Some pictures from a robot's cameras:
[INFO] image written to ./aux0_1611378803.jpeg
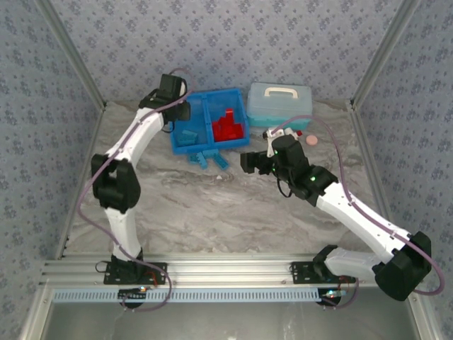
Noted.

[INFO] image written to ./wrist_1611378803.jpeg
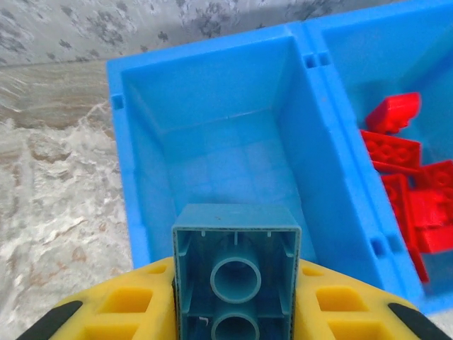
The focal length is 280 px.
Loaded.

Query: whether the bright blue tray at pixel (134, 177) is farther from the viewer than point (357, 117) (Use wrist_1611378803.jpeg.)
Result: no
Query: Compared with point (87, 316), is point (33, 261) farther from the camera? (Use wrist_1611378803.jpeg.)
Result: yes
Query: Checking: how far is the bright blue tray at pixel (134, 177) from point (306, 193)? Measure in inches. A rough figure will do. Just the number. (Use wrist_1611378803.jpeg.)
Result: 6
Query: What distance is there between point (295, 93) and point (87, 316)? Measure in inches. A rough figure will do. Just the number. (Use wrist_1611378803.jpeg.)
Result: 8
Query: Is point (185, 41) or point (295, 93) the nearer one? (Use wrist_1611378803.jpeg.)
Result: point (295, 93)
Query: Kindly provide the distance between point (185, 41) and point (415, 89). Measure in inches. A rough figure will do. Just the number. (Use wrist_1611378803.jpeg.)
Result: 10
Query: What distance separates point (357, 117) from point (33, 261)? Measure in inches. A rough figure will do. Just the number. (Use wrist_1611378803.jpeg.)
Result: 15
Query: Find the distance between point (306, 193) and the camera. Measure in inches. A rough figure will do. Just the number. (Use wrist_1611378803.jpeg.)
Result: 10
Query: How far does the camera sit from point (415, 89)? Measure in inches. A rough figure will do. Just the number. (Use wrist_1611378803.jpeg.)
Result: 11
